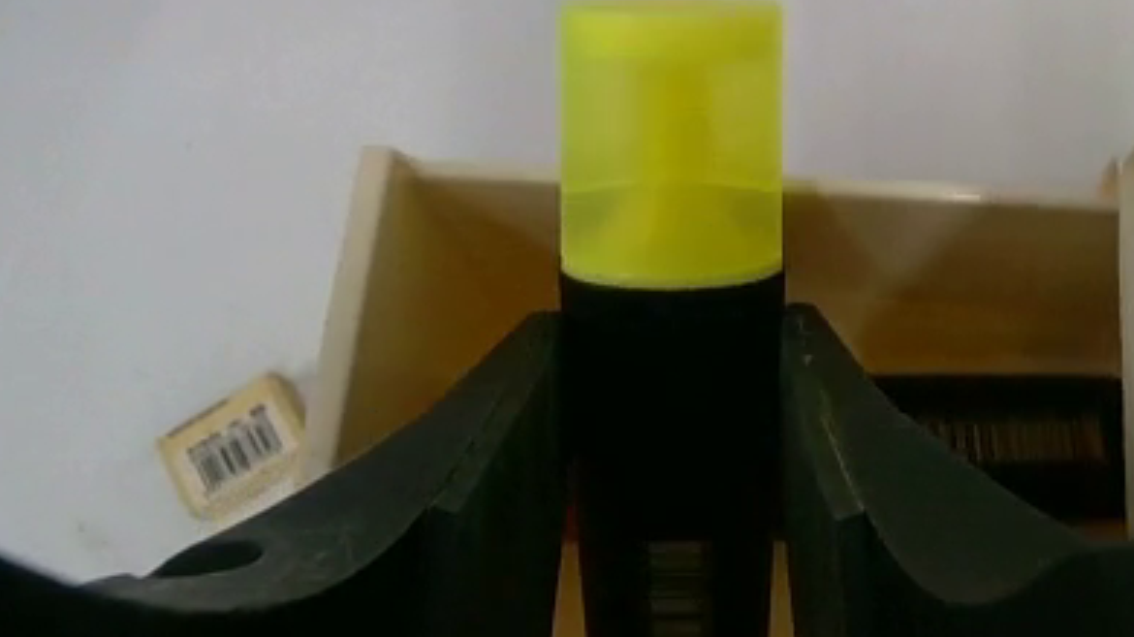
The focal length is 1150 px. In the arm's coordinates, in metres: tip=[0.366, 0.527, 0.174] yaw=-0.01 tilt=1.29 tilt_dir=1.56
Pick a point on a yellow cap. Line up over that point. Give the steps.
Yellow cap: at (670, 167)
Where the gripper would land: (677, 336)
Gap right in the image ≈ 0.000 m
Gap up in the image ≈ 0.013 m
Image right, in the arm's axes = (cos(yaw), sin(yaw)) = (cos(-0.01), sin(-0.01)) = (1.000, -0.010)
Image up, in the arm's axes = (-sin(yaw), cos(yaw)) = (0.010, 1.000)
Move = gap right · image right + gap up · image up = 0.000 · (1.000, -0.010) + 0.013 · (0.010, 1.000) = (0.000, 0.013) m
Goal = tip + move = (0.366, 0.527) + (0.000, 0.013) = (0.366, 0.540) m
Length of the move = √(0.000² + 0.013²) = 0.013 m
Already lined up (within 0.02 m)? 0.013 < 0.02, so yes
